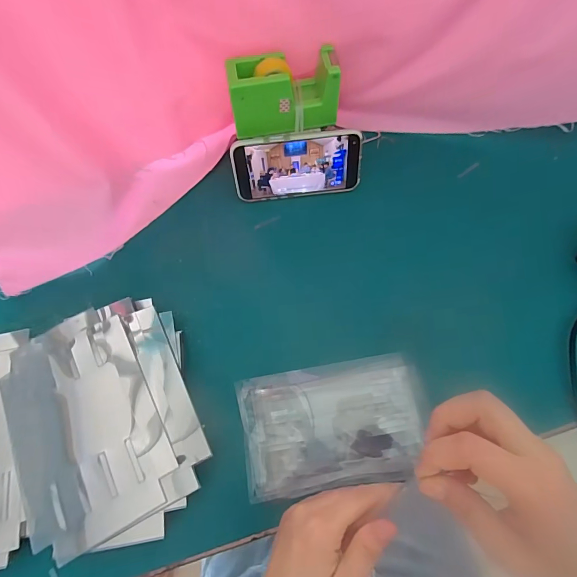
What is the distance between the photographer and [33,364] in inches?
14.52

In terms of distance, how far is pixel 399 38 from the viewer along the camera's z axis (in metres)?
0.421

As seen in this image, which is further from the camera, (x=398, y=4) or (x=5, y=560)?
(x=398, y=4)

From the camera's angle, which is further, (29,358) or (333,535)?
(29,358)

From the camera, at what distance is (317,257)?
0.532 metres

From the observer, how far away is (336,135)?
42.4 centimetres

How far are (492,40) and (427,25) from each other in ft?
0.250

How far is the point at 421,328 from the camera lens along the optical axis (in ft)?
1.628

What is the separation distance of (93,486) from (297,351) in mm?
291

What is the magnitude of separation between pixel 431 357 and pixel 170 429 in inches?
13.62

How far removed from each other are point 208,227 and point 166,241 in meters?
0.056

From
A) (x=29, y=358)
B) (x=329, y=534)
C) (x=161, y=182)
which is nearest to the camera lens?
(x=329, y=534)

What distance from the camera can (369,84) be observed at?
461 mm

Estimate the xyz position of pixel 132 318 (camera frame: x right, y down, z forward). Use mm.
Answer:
(-169, 33, 381)

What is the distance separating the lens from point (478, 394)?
0.676 ft

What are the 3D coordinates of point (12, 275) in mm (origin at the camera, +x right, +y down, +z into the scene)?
(-334, -15, 426)

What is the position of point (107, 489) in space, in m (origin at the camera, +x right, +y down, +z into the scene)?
(-0.161, 0.178, 0.312)

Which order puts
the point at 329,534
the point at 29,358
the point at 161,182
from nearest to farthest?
the point at 329,534
the point at 29,358
the point at 161,182

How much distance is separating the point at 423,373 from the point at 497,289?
0.477 feet

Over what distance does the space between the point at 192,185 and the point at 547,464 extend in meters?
0.478

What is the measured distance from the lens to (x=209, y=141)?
513 mm

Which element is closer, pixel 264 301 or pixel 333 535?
pixel 333 535

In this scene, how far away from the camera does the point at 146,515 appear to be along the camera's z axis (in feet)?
1.004
